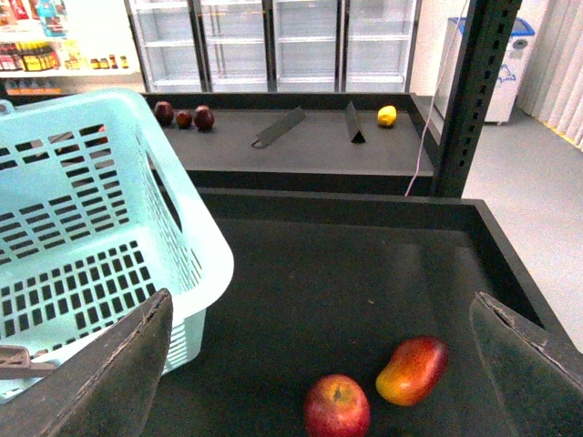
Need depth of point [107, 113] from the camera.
The depth is 38.5 cm.
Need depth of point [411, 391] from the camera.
The depth is 44.6 cm.
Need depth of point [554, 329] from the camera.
The depth is 49.0 cm.
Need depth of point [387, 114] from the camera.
The depth is 127.7 cm.
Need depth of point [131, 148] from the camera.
The depth is 42.0 cm.
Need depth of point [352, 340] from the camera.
The depth is 55.9 cm.
